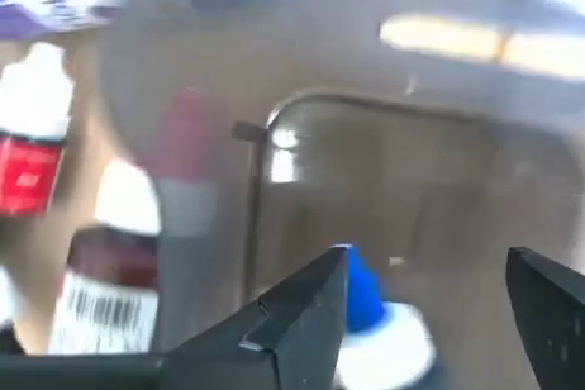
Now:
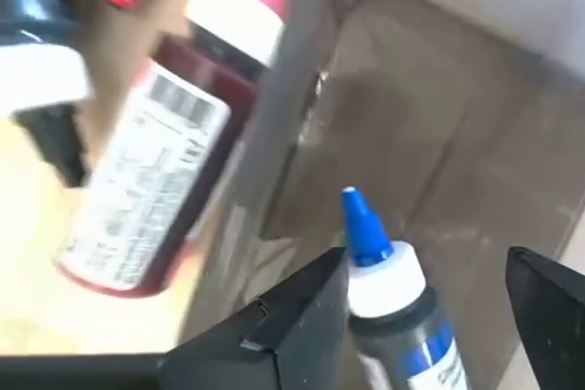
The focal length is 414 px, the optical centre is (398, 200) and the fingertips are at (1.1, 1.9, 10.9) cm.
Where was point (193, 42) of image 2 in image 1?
[102, 237]
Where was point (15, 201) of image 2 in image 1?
out of view
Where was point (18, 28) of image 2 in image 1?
out of view
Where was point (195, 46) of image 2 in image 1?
[106, 240]
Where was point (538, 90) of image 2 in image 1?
[496, 150]
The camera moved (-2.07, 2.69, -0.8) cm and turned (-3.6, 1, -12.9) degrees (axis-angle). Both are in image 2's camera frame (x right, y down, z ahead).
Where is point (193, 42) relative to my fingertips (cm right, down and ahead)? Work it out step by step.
In image 1: (102, 237)
Lens distortion: small
Without the rotation = (102, 237) rotated by (3.6, -1, 12.9) degrees = (93, 143)
Shift in y = 143 − 42 = 101 px
Pixels from centre = 143 − 200 = -57 px
Depth = (focal length × move down − pixels from centre × move ahead) ÷ shift = (414 × 2.69 − (-57) × (-0.8)) ÷ 101 = (1113.66 − 45.6) ÷ 101 = 1068.06 ÷ 101 = 10.6 cm
Right of the camera = (x − centre x) × depth ÷ focal length = (193 − 398) × 10.6 ÷ 414 = -5.2 cm
Down from the camera = (y − centre y) × depth ÷ focal length = (42 − 200) × 10.6 ÷ 414 = -4.0 cm
Offset = (right, down, depth) − fingertips = (-5.2, -4.0, 10.6) − (1.1, 1.9, 10.9) = (-6.3, -5.9, -0.3) cm
Between the fingers? no
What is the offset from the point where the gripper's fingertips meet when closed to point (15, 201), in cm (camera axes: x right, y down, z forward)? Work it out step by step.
In image 1: out of view, so can't triangulate
Estimated depth ≈ 14.0 cm
Right of the camera ≈ -13.1 cm
Down from the camera ≈ 0.0 cm
Offset = (right, down, depth) − fingertips = (-13.1, 0.0, 14.0) − (1.1, 1.9, 10.9) = (-14.2, -1.9, 3.1) cm
Between the fingers? no
